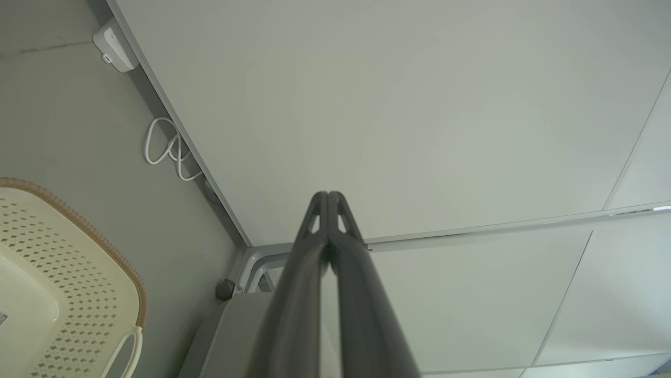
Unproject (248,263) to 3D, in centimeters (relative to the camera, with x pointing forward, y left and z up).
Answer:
(90.4, 30.8, -29.3)

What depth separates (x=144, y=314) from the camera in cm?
39.1

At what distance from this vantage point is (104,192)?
1.683ft

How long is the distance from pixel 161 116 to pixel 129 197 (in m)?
0.25

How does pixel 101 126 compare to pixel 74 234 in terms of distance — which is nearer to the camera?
pixel 74 234

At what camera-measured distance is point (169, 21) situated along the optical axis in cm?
52.7

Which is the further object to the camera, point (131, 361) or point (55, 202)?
point (131, 361)

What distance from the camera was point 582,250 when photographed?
85.4cm

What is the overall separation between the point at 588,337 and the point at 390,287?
108.7 cm

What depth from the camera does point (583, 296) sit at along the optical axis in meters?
0.99

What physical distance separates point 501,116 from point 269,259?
873mm

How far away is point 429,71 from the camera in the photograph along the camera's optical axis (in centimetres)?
56.9

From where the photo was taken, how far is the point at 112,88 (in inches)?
22.21

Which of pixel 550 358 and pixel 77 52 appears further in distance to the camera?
pixel 550 358

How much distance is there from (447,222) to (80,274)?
882mm

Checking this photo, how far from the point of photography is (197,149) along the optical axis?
2.315 ft

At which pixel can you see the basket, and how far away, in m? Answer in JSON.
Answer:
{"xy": [62, 293], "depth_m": 0.387}

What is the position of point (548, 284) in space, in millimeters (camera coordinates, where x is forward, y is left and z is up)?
(967, -826, -404)
